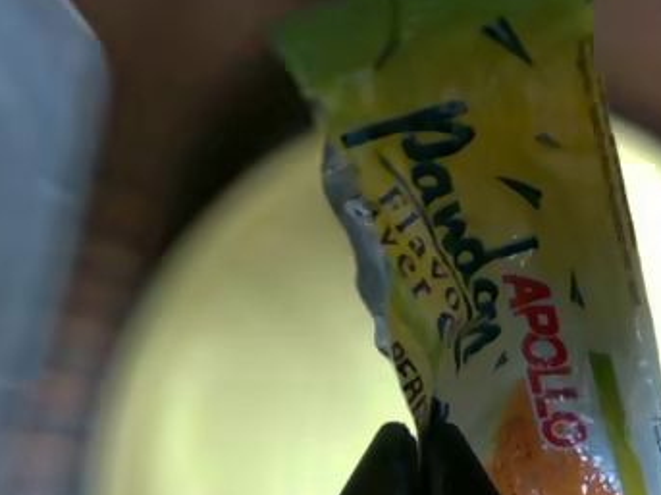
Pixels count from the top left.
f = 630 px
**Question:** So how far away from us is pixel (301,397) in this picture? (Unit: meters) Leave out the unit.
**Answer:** 0.166

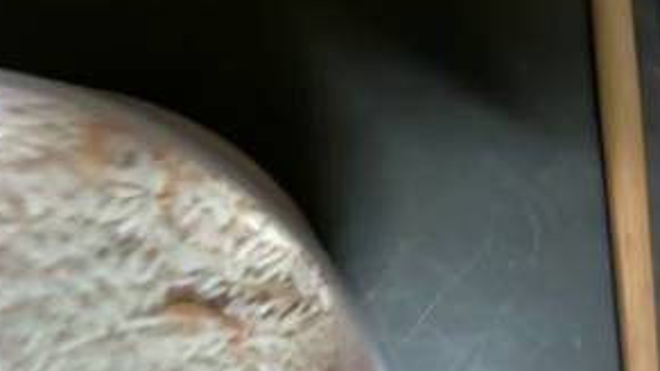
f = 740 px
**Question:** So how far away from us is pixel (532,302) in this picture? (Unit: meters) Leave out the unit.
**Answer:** 0.151

